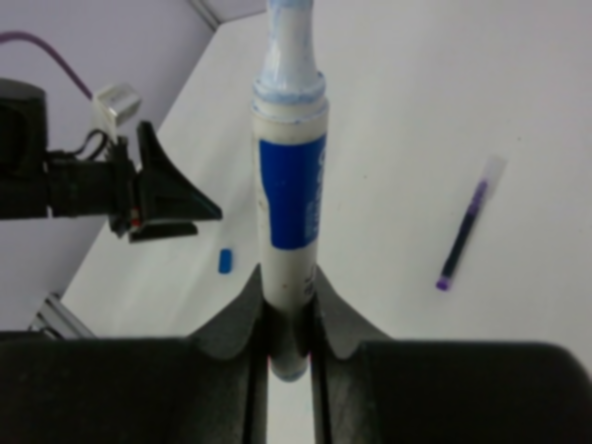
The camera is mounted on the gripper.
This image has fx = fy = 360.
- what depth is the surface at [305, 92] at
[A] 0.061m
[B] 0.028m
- A
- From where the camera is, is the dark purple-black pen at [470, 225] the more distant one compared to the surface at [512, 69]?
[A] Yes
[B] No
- B
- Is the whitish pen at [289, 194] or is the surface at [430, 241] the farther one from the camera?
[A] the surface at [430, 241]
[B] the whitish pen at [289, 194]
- A
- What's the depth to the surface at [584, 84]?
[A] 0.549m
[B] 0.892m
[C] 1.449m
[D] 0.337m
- D
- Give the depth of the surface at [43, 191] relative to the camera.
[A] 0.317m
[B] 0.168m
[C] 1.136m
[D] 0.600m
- A
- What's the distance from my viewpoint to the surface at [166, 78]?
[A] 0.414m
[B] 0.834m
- B
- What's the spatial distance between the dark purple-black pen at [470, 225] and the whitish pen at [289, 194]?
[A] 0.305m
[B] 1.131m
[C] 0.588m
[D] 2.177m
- A
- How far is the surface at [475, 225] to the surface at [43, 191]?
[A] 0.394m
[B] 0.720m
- A
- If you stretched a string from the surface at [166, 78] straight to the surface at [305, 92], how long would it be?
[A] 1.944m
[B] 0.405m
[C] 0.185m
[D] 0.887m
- D
